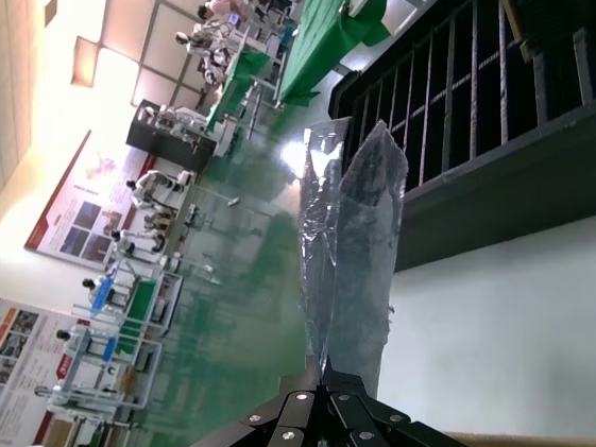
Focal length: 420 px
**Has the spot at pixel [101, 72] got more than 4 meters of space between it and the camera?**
Yes

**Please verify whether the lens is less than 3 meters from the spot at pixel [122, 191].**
No

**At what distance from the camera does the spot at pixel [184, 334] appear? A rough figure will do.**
5.5 meters

